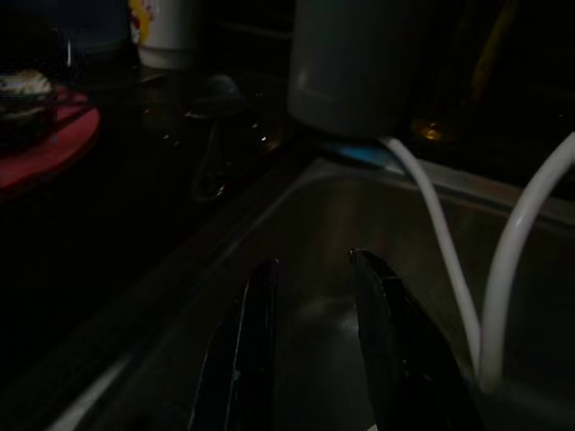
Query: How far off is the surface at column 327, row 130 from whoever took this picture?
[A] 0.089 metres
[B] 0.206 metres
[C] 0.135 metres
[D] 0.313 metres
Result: [D] 0.313 metres
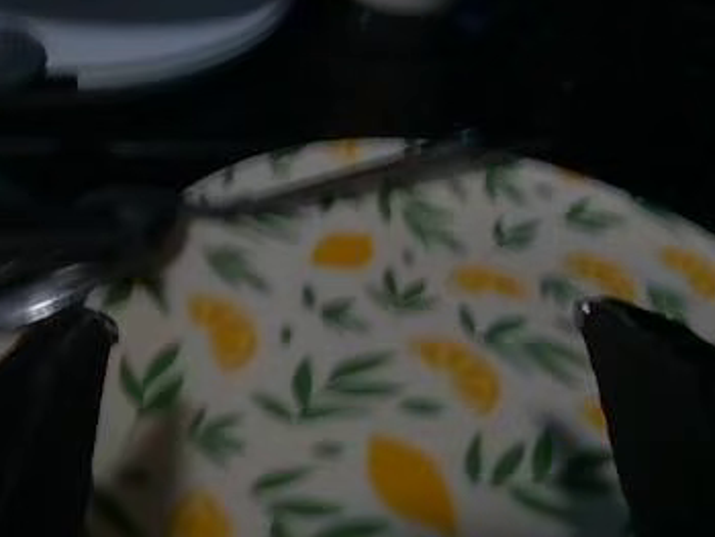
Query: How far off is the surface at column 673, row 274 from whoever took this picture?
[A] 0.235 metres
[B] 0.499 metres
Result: [A] 0.235 metres
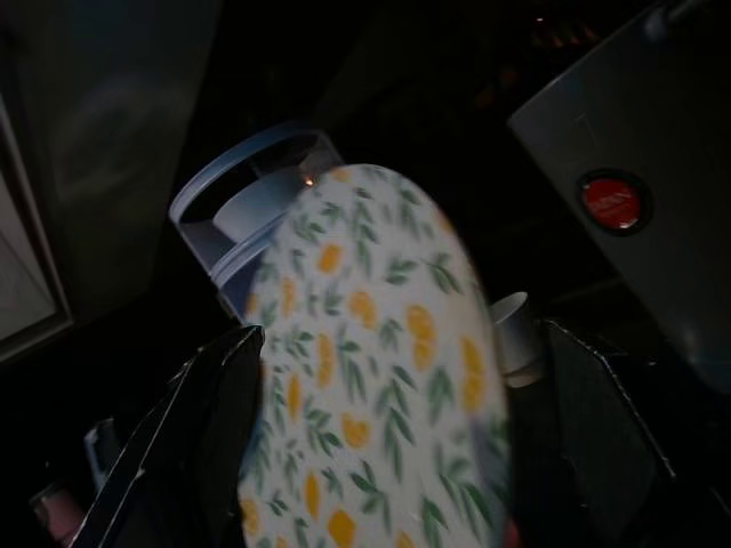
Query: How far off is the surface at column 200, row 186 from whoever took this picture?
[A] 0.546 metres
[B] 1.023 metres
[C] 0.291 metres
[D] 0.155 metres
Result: [A] 0.546 metres
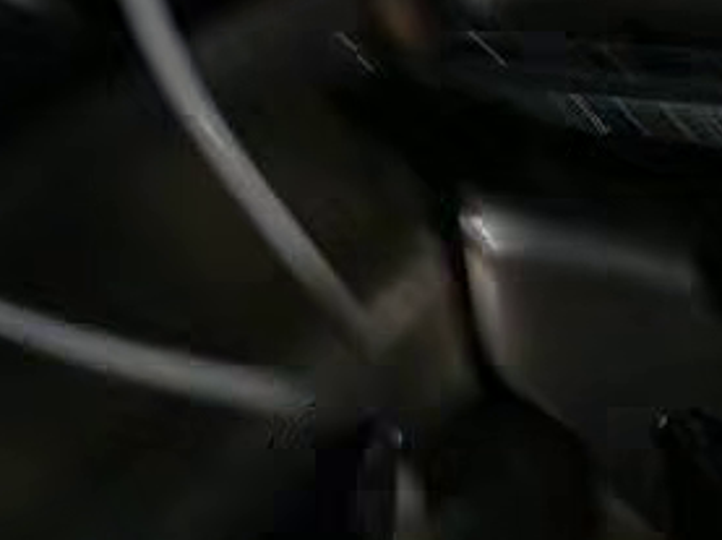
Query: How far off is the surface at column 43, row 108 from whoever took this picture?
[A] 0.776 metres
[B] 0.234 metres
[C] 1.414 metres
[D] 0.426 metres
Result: [D] 0.426 metres
